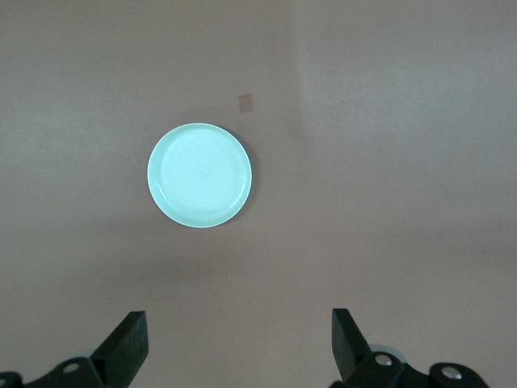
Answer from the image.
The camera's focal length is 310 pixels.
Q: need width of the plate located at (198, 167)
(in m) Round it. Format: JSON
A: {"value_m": 0.19}
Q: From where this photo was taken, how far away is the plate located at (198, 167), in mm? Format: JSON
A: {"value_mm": 560}
